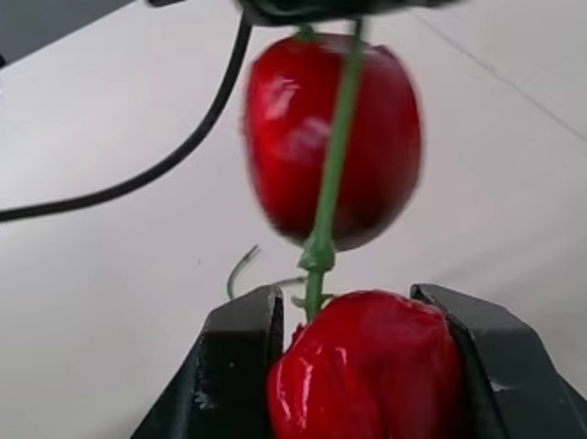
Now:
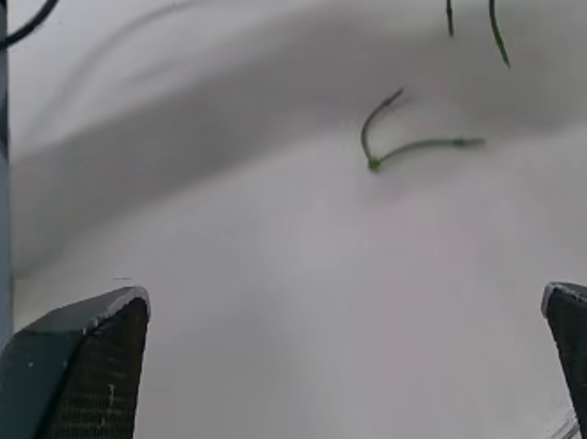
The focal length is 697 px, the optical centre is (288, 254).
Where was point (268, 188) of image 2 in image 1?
[171, 347]
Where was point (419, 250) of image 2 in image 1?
hidden
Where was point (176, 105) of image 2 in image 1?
[98, 290]
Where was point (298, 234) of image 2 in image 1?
hidden
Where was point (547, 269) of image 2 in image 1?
hidden
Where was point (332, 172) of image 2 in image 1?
hidden
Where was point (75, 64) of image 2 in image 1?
[16, 268]
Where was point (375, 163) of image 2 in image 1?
hidden
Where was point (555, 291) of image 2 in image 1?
on the gripper
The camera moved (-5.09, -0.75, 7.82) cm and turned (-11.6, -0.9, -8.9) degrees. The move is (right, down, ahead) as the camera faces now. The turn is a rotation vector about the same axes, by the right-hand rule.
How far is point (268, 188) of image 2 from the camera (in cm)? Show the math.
Match in image 1: (171, 347)
Lens distortion: small
Corrected for the turn = (171, 347) rotated by (11.6, 0.9, 8.9) degrees = (181, 188)
Disparity in x = 181 - 268 = -87 px
Pixels from centre = 181 - 288 = -107 px
Depth = (focal length * move right - pixels from centre * move ahead) / disparity = (697 * (-5.09) - (-107) * 7.82) / (-87) = (-3547.73 - (-836.74)) / (-87) = -2710.99 / (-87) = 31.2 cm
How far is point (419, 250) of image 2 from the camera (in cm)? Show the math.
Match in image 1: hidden, so can't triangulate
Depth by eye ~ 27.6 cm
